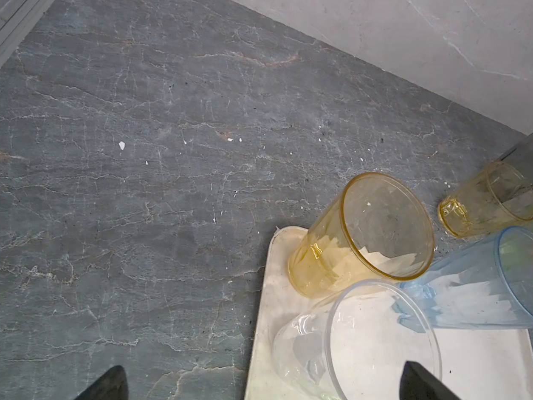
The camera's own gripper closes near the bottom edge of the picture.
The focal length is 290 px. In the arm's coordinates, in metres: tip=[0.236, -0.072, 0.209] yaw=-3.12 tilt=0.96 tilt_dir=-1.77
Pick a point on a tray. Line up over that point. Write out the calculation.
Tray: at (488, 362)
Going straight down, the gripper lands at: (200, 378)
Offset right in the image ≈ 0.359 m
Offset up in the image ≈ 0.014 m
Image right, in the arm's axes = (cos(yaw), sin(yaw)) = (cos(-3.12), sin(-3.12)) = (-1.000, -0.022)
Image up, in the arm's axes = (-sin(yaw), cos(yaw)) = (0.022, -1.000)
Move = offset right * image right + offset up * image up = 0.359 * (-1.000, -0.022) + 0.014 * (0.022, -1.000) = (-0.359, -0.022) m
New position = tip + move = (0.236, -0.072) + (-0.359, -0.022) = (-0.123, -0.094) m
Length of the move = sqrt((-0.359)^2 + (-0.022)^2) = 0.360 m
Lined up already (within 0.02 m)? 0.360 >= 0.02, so no
